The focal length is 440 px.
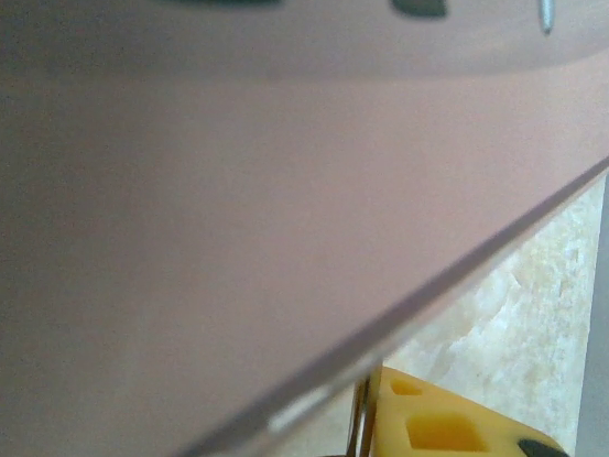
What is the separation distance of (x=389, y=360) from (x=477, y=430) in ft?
0.386

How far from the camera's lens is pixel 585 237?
401 mm

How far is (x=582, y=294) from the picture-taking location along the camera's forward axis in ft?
1.333

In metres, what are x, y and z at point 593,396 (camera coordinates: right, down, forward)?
(0.321, 0.188, 0.481)

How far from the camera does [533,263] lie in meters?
0.302

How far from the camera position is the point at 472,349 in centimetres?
23.9

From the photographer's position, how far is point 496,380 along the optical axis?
0.265m

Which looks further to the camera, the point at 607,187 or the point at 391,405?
the point at 607,187

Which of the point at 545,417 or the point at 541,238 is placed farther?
the point at 545,417

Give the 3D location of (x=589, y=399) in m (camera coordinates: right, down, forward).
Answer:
(0.319, 0.191, 0.483)

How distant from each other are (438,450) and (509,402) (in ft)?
0.878

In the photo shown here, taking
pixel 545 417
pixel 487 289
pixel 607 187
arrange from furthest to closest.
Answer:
pixel 607 187 → pixel 545 417 → pixel 487 289

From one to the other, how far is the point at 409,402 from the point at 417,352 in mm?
129

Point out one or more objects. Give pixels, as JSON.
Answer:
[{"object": "shackle", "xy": [359, 426]}]

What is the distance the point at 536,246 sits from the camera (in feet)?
1.003

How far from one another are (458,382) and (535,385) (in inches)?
5.44

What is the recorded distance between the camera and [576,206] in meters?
0.373

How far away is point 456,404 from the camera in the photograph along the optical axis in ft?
0.236
